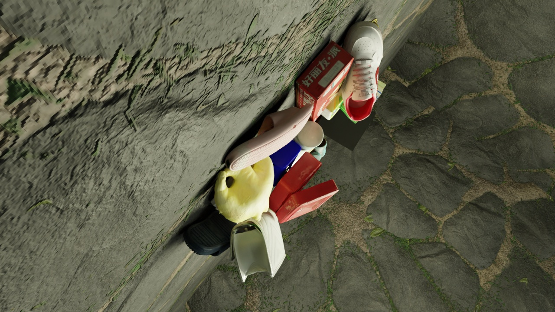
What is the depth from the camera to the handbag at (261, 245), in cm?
97.5
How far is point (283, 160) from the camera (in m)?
0.936
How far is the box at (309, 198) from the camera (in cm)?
99.5
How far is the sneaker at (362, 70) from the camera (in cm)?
90.0
